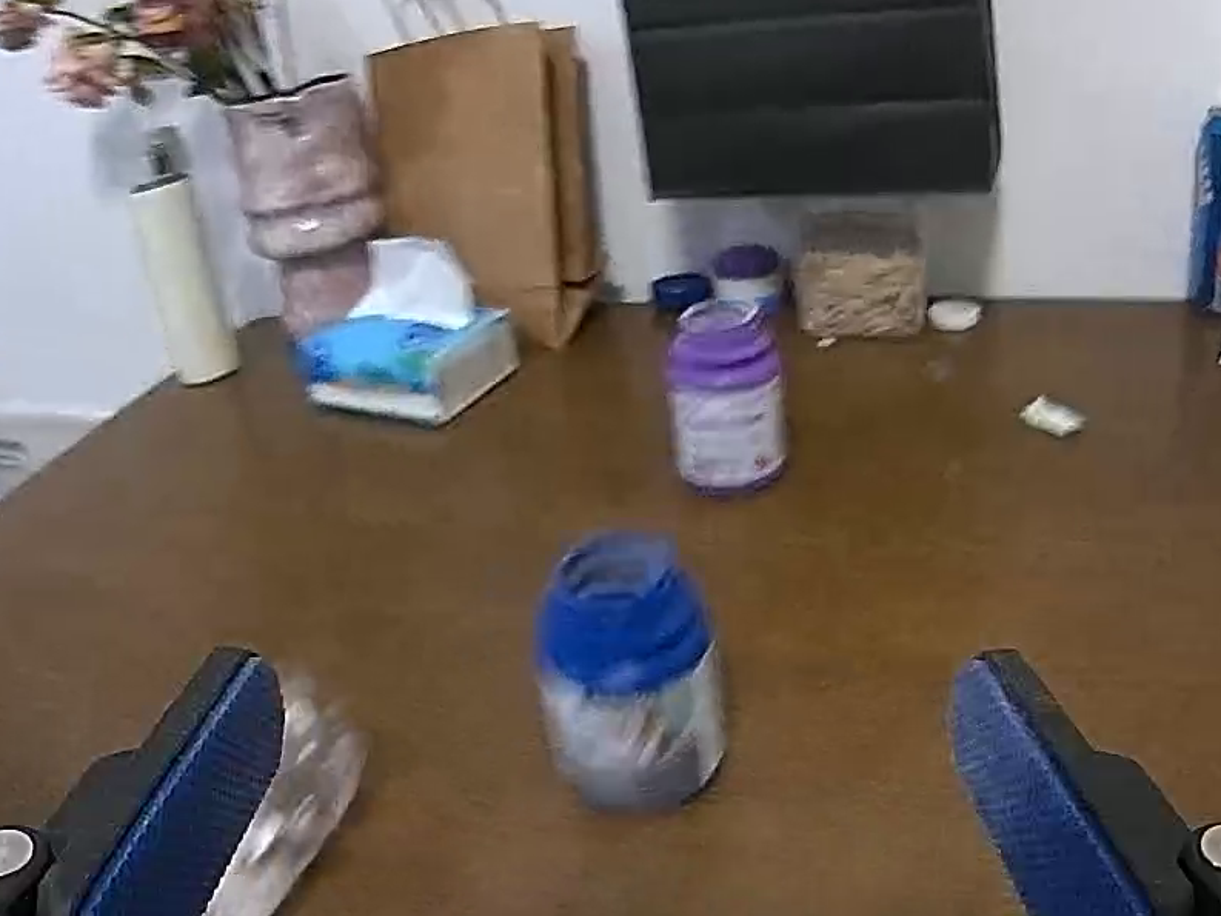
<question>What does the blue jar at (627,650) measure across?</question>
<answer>6.3 centimetres</answer>
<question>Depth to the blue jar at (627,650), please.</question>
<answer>30.9 centimetres</answer>
